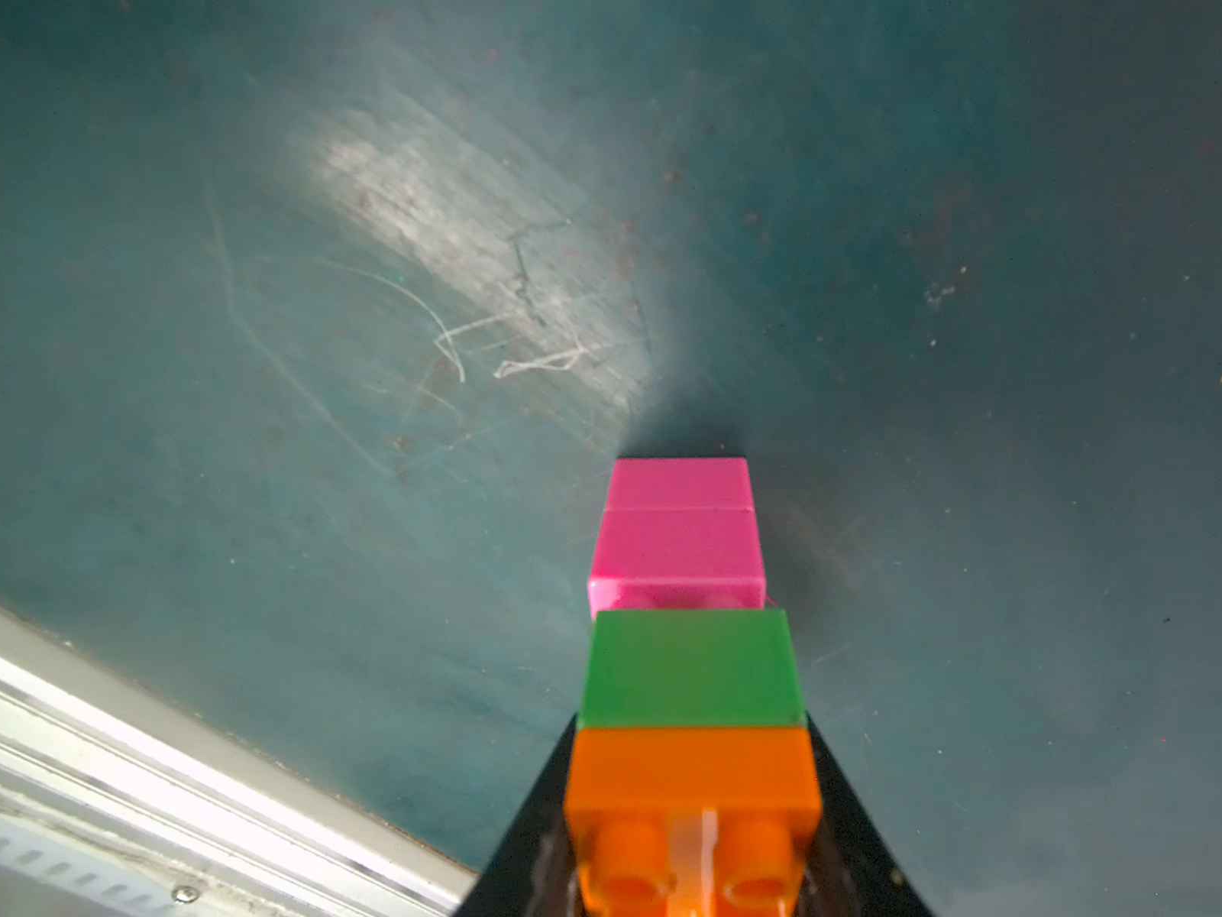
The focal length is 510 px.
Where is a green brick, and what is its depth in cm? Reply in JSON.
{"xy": [687, 669], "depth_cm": 8.0}
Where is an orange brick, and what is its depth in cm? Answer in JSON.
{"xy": [695, 782], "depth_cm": 6.8}
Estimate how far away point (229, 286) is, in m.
0.10
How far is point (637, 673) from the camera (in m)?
0.08
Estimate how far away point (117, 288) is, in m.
0.11
